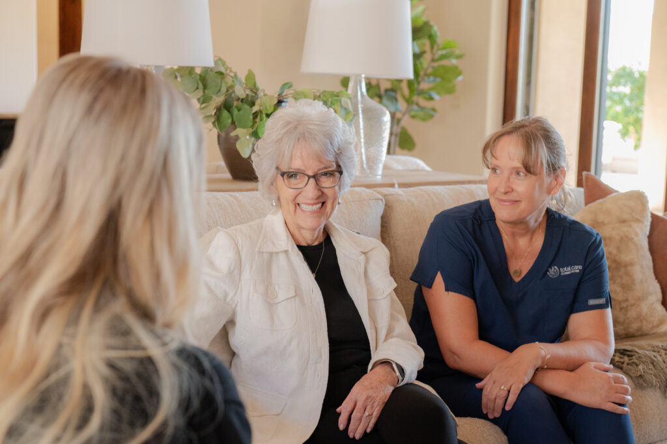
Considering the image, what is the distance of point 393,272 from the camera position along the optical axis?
2.12 meters

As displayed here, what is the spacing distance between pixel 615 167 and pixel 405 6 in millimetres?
1842

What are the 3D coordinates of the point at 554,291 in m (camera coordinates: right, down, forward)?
(0.60, 0.19, 1.88)

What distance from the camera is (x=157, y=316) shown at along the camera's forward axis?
0.75 metres

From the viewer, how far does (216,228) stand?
5.44 feet

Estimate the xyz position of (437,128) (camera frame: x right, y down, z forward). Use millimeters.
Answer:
(725, -650, 4793)

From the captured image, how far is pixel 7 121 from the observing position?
3625 mm

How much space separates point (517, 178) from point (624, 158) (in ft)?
7.39

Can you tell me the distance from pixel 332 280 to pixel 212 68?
1.00 meters

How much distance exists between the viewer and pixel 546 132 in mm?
1864

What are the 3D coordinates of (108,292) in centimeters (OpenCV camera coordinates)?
(-24, 8, 74)

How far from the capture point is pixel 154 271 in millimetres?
749

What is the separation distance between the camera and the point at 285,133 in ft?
5.62

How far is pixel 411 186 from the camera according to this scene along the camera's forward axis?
2.62 m

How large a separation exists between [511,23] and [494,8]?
0.15 metres

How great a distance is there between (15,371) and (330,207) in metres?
1.11

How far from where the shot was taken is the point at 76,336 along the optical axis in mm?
699

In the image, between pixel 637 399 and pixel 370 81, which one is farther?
pixel 370 81

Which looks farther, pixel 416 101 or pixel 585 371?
pixel 416 101

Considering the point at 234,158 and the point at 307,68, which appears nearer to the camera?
the point at 234,158

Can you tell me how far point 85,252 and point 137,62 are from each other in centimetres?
143

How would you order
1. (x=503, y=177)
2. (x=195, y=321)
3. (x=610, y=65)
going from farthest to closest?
1. (x=610, y=65)
2. (x=503, y=177)
3. (x=195, y=321)

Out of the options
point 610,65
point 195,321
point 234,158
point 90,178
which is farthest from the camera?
point 610,65
